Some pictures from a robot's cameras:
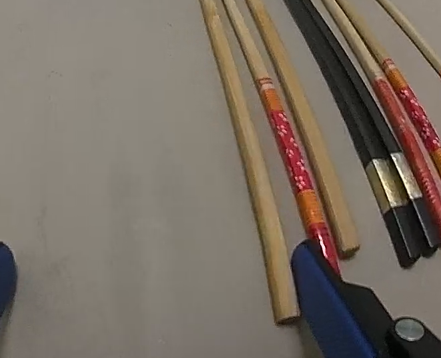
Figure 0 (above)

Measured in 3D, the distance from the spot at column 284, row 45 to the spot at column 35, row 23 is 12.1 cm.
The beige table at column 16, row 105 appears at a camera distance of 14.5 cm.
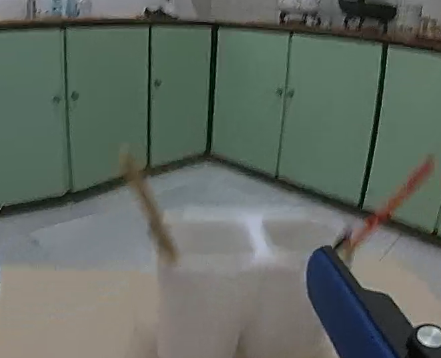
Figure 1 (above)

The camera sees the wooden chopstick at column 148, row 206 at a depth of 23.1 cm.
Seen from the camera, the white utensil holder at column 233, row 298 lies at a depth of 28.6 cm.
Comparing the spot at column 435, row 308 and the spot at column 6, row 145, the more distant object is the spot at column 6, row 145.
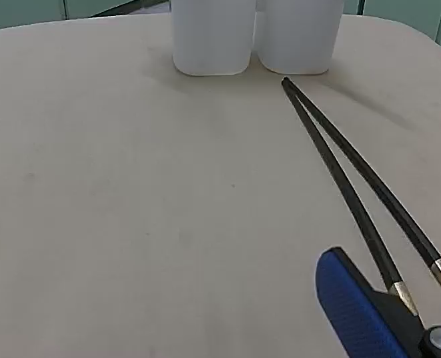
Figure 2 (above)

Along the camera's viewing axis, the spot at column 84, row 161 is 24.1 cm out.
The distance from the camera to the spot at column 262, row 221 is 21.5 cm.
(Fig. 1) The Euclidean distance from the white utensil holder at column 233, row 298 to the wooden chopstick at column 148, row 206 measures 10.3 cm.
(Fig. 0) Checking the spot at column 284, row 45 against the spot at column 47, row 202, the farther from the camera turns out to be the spot at column 284, row 45.
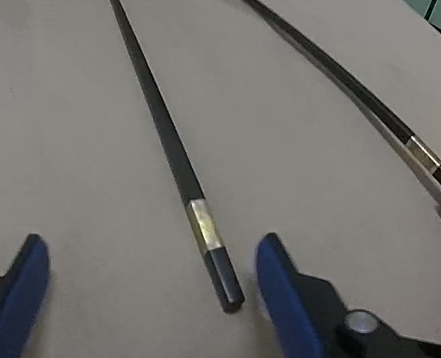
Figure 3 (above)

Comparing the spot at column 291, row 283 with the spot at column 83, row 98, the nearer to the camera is the spot at column 291, row 283.
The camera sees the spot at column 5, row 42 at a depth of 18.7 cm.
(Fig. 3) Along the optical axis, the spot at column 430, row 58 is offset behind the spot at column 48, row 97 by 8.9 cm.
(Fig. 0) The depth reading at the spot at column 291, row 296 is 11.7 cm.
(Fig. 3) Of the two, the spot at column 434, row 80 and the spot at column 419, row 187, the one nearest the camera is the spot at column 419, row 187.
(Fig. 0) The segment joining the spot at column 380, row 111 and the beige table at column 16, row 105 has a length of 14.9 cm.
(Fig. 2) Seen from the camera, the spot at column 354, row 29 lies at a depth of 44.4 cm.
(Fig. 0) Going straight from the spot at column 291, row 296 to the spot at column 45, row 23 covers 16.2 cm.
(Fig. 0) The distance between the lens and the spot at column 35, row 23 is 17.5 cm.
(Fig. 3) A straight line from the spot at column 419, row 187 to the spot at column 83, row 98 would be 15.9 cm long.
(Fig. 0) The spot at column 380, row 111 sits 16.2 cm from the camera.
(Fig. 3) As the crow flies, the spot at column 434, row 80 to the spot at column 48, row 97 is 23.0 cm.
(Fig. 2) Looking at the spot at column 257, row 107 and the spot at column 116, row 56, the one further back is the spot at column 116, row 56.
